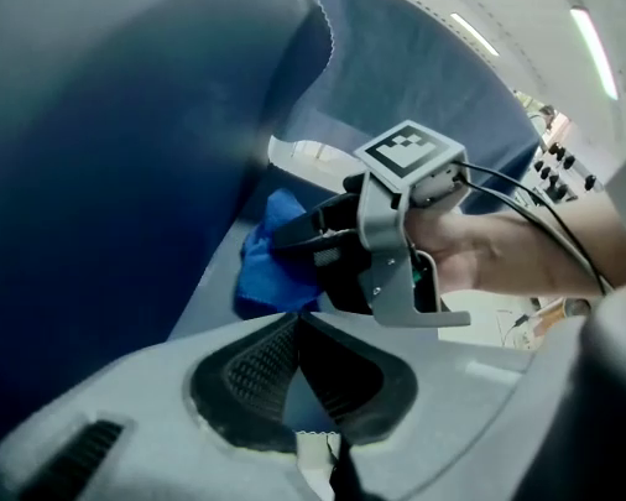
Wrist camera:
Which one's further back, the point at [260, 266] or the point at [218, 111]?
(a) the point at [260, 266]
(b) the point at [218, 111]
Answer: (a) the point at [260, 266]
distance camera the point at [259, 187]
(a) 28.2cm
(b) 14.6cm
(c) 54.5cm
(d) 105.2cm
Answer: (a) 28.2cm
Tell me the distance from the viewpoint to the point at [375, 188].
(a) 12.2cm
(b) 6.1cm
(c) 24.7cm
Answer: (a) 12.2cm
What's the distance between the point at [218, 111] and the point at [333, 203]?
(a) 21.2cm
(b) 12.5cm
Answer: (b) 12.5cm
